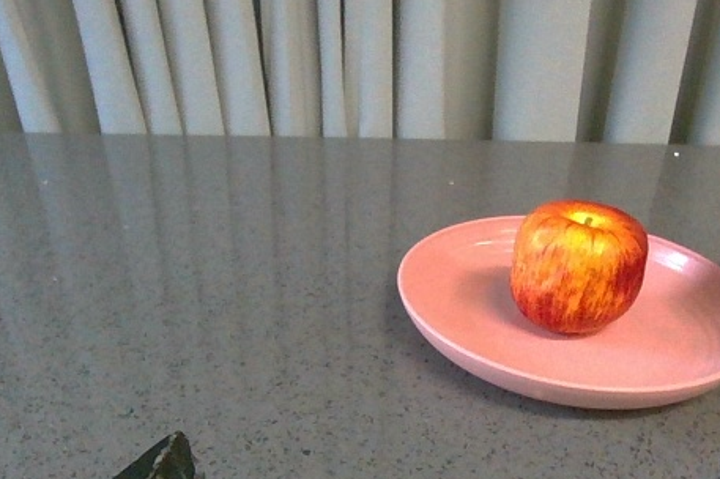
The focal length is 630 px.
1. Tell me how wide the apple seen at (577, 268) is. No need to be exact.
I'd estimate 0.07 m.
